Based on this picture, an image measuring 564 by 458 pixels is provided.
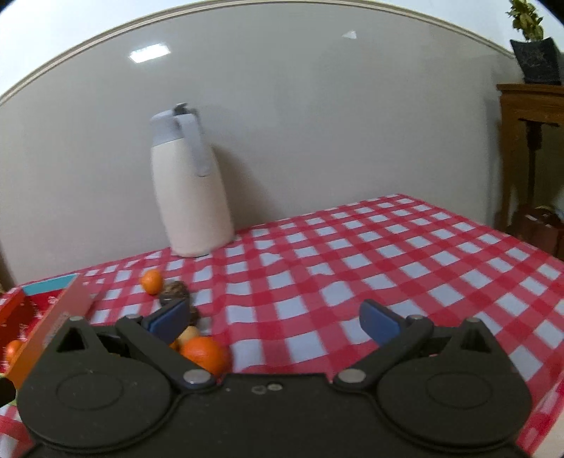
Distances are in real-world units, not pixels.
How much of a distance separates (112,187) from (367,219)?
1.816 feet

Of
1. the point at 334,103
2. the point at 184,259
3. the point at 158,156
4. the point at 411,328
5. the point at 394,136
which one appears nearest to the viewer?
the point at 411,328

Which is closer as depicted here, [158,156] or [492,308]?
[492,308]

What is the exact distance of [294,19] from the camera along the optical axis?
0.451 meters

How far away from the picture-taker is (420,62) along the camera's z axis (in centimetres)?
53.2

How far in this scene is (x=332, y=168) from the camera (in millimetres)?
593

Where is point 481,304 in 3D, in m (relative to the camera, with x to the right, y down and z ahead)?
(0.215, 0.068, 0.207)

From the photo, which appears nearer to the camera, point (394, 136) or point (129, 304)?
point (129, 304)

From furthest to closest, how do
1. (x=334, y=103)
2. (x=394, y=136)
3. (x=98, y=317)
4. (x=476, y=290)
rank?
(x=394, y=136) > (x=334, y=103) > (x=98, y=317) > (x=476, y=290)

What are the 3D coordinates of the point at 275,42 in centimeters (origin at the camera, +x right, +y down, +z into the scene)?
(-0.1, -44.2, 46.8)

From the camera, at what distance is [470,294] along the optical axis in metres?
0.225

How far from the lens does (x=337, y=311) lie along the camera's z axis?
0.855 ft

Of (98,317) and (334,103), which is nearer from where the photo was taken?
(98,317)

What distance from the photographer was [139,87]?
44.6 centimetres

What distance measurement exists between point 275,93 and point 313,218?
0.946 feet

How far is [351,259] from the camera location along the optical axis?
0.358 meters

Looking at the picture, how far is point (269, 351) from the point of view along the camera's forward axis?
0.224m

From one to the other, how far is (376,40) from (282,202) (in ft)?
1.657

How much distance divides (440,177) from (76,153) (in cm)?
97.9

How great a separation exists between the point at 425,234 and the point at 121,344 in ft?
1.408

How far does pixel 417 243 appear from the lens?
357mm

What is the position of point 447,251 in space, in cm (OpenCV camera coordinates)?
(24.5, 1.7, 31.8)

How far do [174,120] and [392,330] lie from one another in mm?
420
